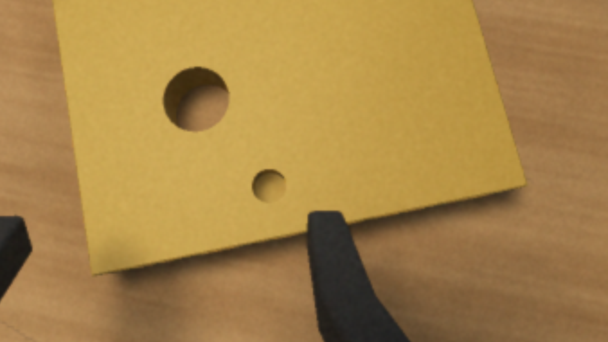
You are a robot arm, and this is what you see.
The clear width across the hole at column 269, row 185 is 1.0 centimetres.
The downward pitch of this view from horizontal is 82°.
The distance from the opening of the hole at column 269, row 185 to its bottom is 0.8 centimetres.
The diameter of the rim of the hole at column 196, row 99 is 1.9 centimetres.
